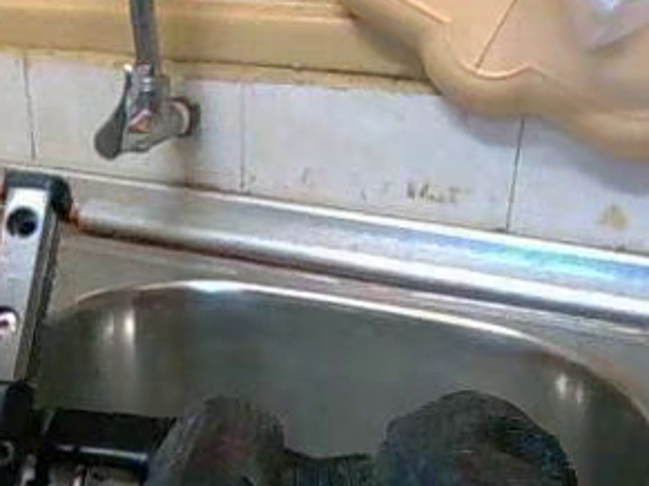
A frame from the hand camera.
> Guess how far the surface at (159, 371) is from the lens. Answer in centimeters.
53.6
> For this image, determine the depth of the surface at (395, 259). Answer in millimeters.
551
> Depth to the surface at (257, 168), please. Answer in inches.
23.9
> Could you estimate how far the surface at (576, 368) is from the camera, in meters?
0.453
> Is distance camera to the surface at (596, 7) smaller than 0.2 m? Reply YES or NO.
NO
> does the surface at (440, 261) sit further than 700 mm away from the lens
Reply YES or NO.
NO
